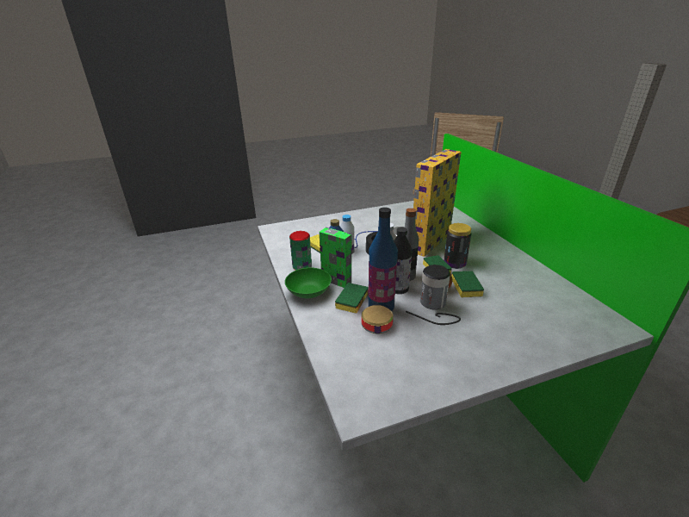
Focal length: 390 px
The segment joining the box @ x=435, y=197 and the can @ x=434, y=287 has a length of 0.36 m.
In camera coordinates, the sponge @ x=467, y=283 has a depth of 1.17 m.
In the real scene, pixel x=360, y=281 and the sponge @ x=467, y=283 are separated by 0.32 m, point to point.
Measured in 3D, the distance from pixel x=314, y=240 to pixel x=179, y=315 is 1.12 m.
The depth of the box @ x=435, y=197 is 1.29 m.
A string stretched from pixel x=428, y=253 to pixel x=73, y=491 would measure 1.46 m.
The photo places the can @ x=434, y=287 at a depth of 1.07 m.
